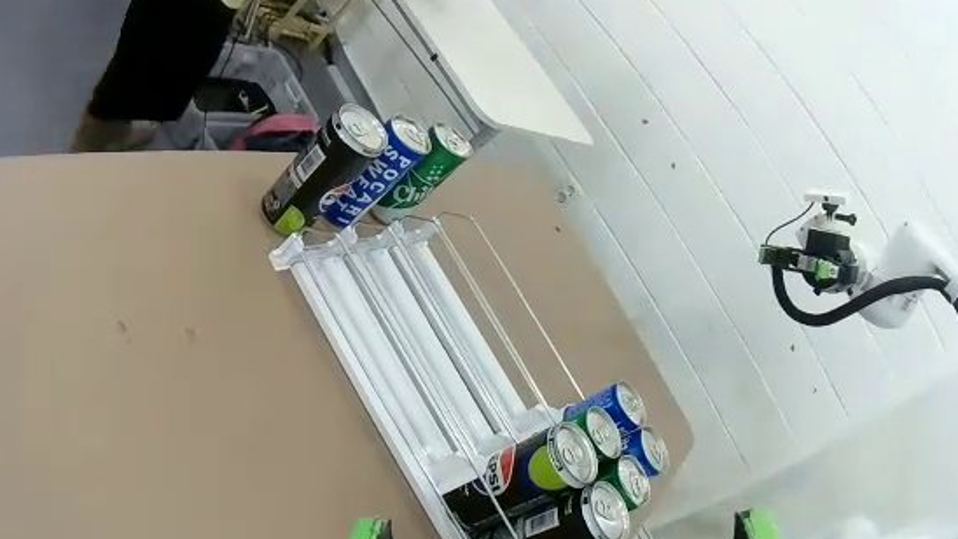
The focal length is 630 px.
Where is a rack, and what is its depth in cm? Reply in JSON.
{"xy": [437, 392], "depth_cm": 63.5}
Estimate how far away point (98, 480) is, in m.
0.359
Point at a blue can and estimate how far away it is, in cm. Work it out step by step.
Location: (343, 205)
Opposite edges: (326, 219), (421, 124)
Span in pixels = √((421 − 326)² + (219 − 124)²) = 134 px
Actual span ≈ 13.6 cm
Depth = focal length × actual span ÷ span in pixels = 630 × 13.6 ÷ 134 = 63.9 cm
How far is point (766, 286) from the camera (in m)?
1.797
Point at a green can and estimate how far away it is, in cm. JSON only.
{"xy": [453, 149], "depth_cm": 64.8}
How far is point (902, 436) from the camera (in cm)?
160.8
